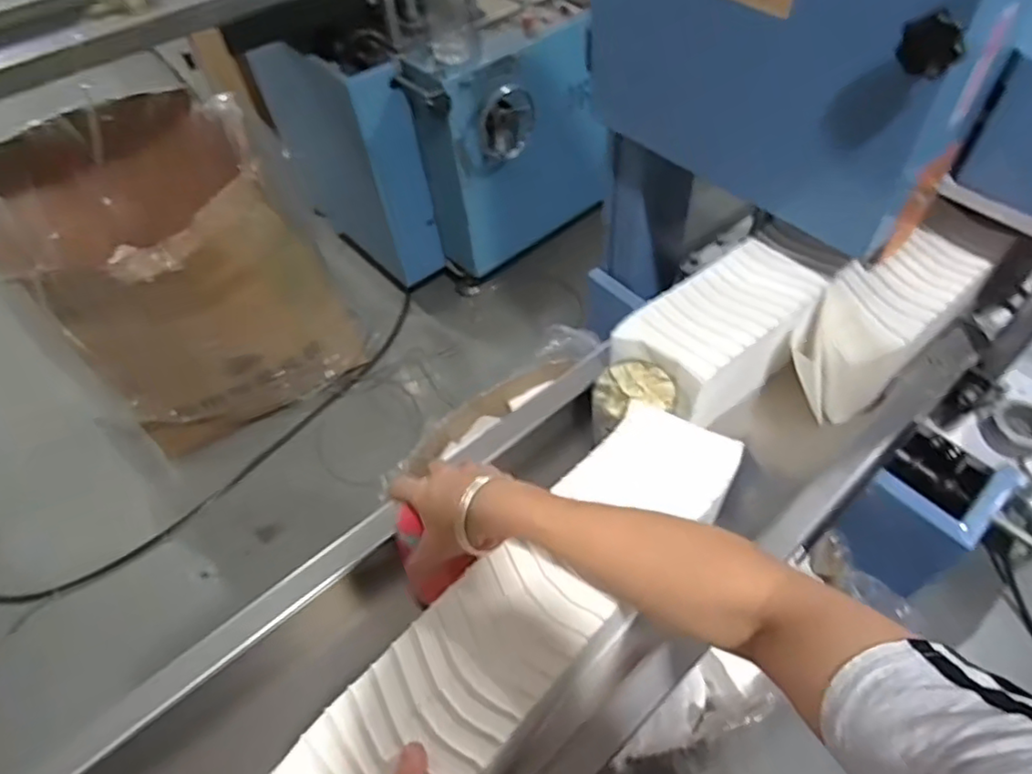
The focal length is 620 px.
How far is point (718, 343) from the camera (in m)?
0.67
